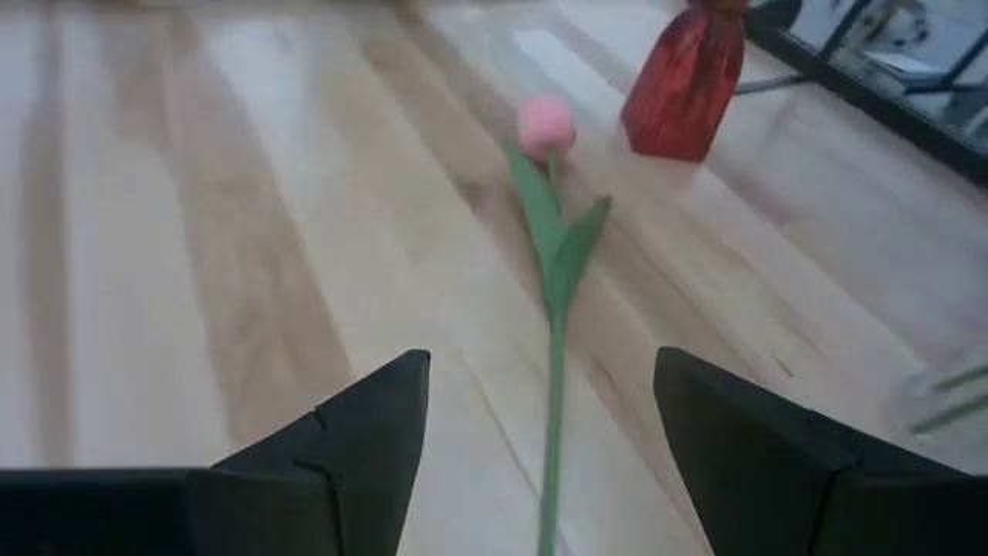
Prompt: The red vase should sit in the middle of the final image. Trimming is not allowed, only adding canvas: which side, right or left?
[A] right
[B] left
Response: [A] right

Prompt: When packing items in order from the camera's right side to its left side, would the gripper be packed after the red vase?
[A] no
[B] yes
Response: [B] yes

